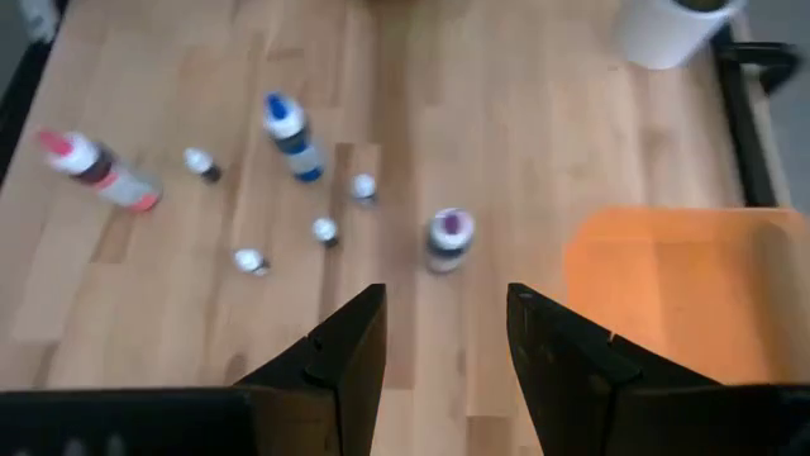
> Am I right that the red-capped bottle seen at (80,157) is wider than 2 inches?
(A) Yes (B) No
(B)
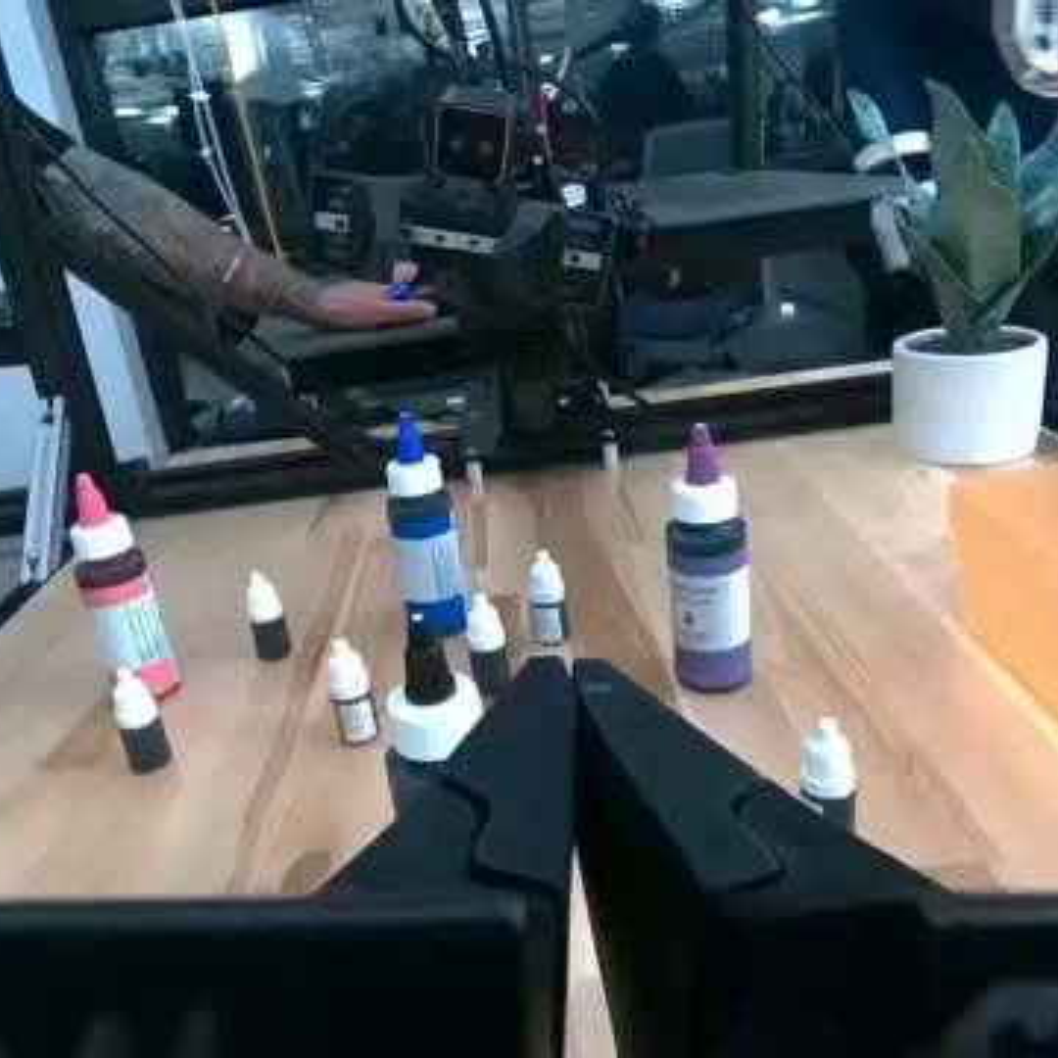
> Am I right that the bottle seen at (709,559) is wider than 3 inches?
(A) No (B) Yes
(A)
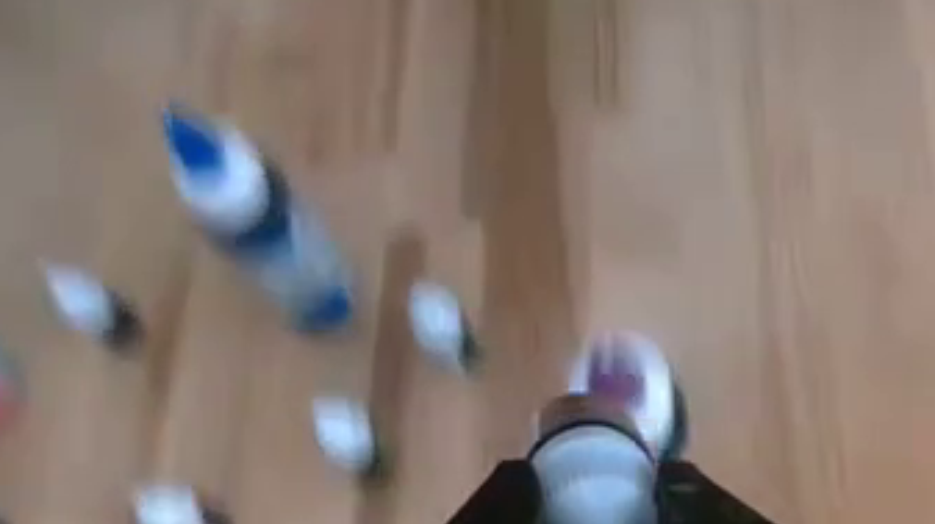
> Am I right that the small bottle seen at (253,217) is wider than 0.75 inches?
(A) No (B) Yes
(B)
